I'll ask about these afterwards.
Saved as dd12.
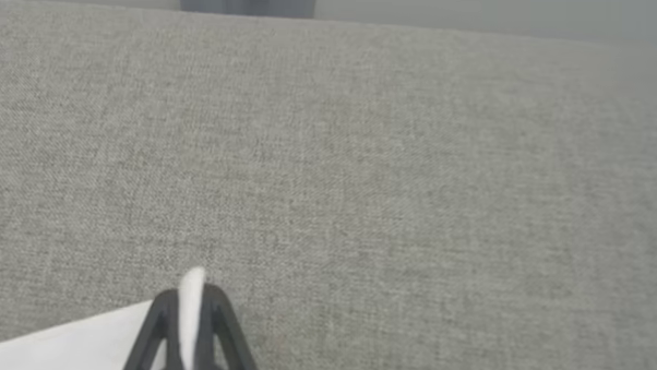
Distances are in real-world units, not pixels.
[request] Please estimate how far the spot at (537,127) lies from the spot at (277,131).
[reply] 6.7cm
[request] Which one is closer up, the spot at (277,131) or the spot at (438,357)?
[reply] the spot at (438,357)
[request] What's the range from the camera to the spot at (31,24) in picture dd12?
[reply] 16.8cm
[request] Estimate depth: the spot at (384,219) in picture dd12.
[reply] 13.4cm
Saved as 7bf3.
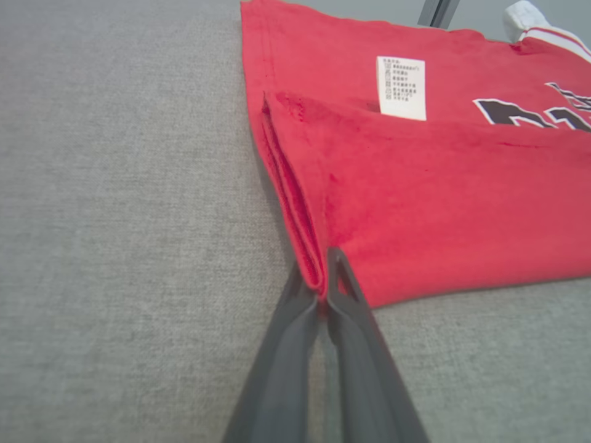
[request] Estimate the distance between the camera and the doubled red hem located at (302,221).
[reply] 10.7cm
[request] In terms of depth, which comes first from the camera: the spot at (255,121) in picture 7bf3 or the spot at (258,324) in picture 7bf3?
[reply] the spot at (258,324) in picture 7bf3
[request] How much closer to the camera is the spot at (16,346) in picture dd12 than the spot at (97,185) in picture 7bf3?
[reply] 2.4cm
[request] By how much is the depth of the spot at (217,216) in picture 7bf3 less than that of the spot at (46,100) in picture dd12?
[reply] 2.6cm
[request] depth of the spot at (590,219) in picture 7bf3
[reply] 12.9cm
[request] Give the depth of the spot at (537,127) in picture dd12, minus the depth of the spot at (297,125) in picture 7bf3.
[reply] 2.1cm
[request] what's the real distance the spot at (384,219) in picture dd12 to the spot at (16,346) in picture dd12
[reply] 8.9cm
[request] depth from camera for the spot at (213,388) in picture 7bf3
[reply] 8.7cm
